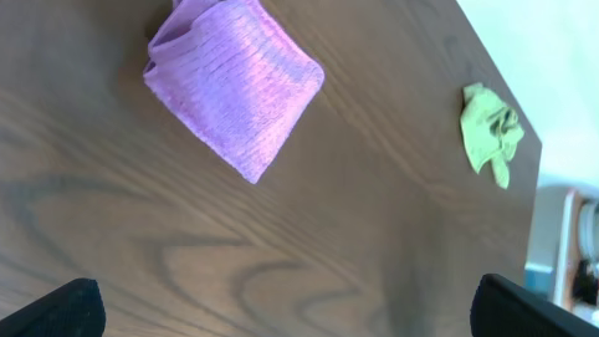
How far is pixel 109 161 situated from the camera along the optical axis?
12.00 inches

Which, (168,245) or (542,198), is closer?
(168,245)

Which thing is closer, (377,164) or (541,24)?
(377,164)

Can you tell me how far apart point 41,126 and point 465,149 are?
67.6 cm

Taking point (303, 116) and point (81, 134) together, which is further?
point (303, 116)

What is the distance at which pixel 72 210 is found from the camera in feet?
0.944

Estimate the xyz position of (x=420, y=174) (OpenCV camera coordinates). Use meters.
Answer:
(0.186, 0.009, 0.635)

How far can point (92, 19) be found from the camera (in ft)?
0.955

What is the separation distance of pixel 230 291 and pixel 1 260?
194 mm

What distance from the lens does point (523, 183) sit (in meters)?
0.970

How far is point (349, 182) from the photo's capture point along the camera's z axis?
0.513 metres

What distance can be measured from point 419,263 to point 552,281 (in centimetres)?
78.6

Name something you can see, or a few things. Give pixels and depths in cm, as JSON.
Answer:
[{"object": "folded purple cloth", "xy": [234, 76], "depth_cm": 32.9}]

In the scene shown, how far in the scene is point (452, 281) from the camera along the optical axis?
0.721 meters

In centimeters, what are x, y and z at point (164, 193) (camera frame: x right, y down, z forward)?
(-11.5, 2.1, 33.9)

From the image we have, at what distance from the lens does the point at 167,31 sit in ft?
0.978

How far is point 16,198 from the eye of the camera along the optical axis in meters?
0.262

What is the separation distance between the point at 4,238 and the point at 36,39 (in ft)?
0.449
